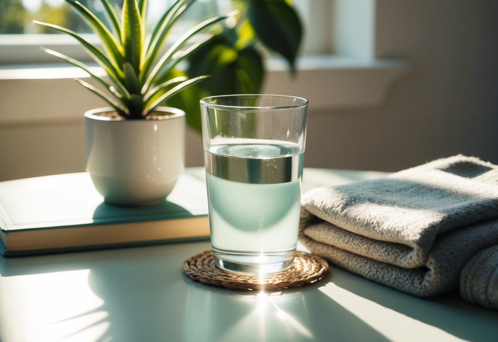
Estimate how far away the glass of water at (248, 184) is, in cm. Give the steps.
Edge pixels: (253, 94), (253, 274)
True size ≈ 15.8 cm
Apparent size = 274 − 94 = 180 px
Focal length ≈ 550 px
Depth = focal length × true size / apparent size = 550 × 15.8 / 180 = 48.3 cm
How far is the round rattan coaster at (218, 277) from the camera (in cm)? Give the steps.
Edge pixels: (182, 269), (327, 271)
True size ≈ 13.0 cm
Apparent size = √((327 − 182)² + (271 − 269)²) = 145 px
Depth = focal length × true size / apparent size = 550 × 13.0 / 145 = 49.3 cm
